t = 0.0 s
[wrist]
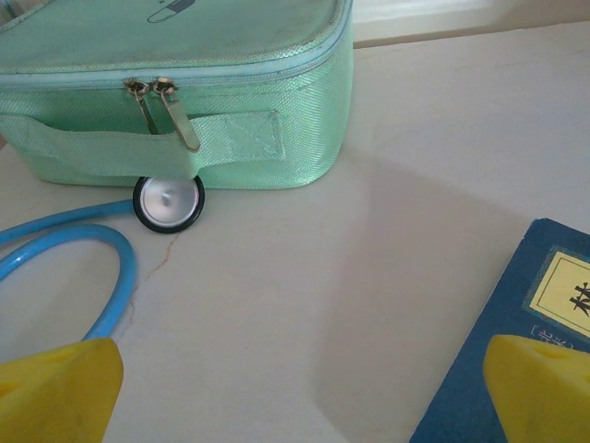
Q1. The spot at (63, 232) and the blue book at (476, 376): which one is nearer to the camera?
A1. The blue book at (476, 376).

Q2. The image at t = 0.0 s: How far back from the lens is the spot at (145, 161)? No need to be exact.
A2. 21 cm.

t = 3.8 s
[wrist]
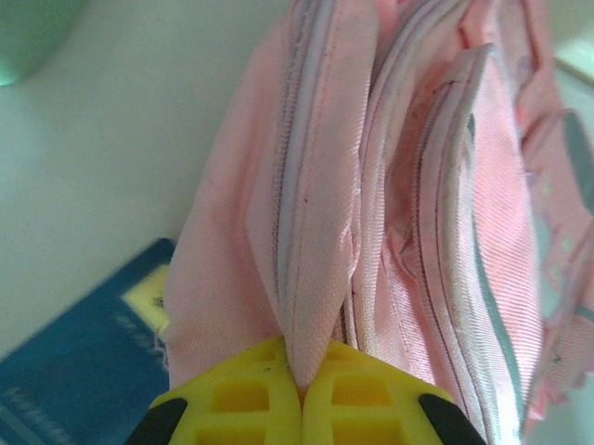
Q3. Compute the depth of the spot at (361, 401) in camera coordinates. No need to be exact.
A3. 7 cm.

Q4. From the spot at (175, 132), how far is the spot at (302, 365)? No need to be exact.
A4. 22 cm.

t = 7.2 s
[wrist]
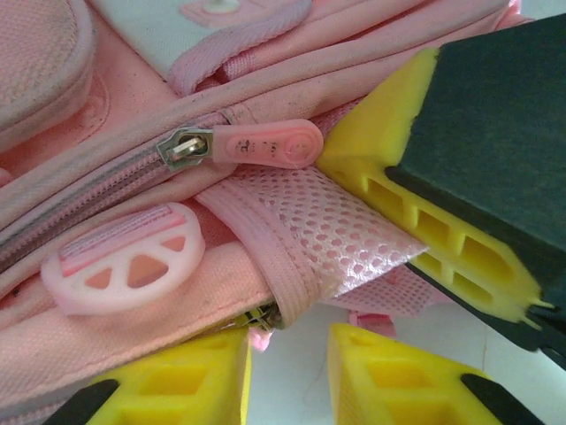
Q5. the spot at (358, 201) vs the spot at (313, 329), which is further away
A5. The spot at (313, 329).

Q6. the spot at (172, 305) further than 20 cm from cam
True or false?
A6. False.

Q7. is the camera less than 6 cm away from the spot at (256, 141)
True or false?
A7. False.

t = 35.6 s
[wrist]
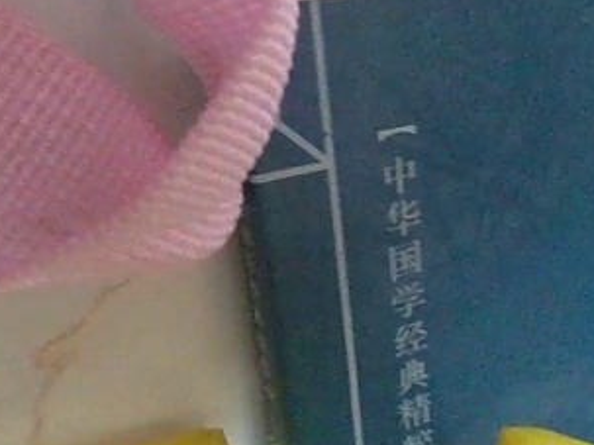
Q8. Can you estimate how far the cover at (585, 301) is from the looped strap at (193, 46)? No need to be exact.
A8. 7 cm.

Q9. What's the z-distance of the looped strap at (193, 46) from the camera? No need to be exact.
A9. 7 cm.

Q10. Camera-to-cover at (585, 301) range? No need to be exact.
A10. 11 cm.

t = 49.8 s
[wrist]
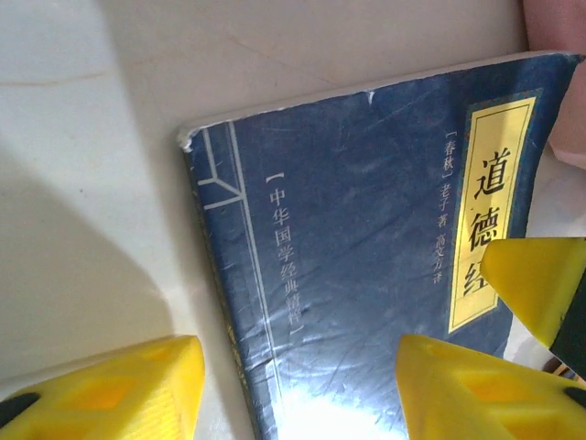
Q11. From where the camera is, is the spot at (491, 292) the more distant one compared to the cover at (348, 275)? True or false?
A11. True.

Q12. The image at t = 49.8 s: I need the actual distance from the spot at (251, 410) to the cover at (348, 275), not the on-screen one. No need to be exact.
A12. 5 cm.

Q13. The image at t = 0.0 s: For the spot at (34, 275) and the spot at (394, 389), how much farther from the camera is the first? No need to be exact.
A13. 7 cm.

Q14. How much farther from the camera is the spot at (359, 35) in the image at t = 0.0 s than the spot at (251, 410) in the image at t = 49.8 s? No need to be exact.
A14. 29 cm.

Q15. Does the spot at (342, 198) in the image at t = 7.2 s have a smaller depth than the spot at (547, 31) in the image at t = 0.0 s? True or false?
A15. True.

